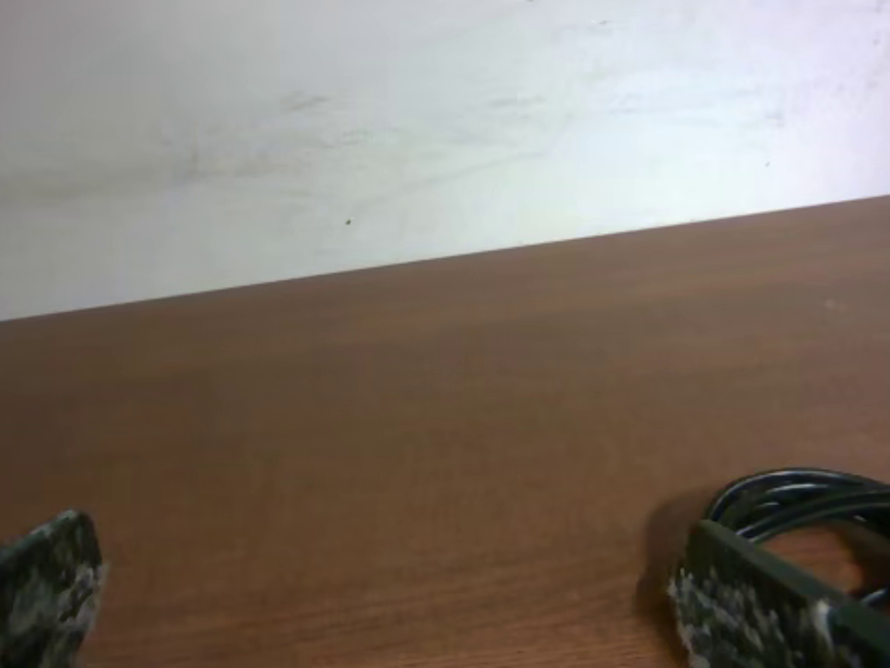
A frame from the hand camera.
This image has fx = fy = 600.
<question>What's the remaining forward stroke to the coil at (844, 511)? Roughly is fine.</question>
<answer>136 mm</answer>
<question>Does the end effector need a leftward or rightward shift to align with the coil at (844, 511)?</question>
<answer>right</answer>
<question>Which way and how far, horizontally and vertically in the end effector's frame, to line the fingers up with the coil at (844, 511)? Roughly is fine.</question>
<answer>right by 201 mm, down by 117 mm</answer>
